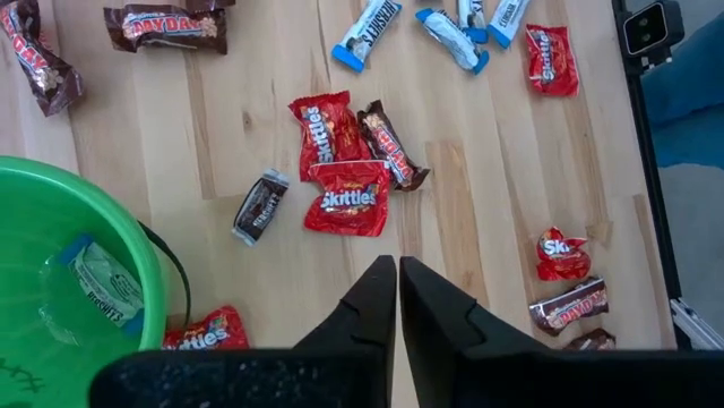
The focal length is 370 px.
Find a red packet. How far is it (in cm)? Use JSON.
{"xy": [554, 71], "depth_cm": 40.4}
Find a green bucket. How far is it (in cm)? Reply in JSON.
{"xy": [61, 340], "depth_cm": 28.3}
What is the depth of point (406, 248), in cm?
36.5
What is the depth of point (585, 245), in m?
0.410
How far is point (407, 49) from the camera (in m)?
0.382
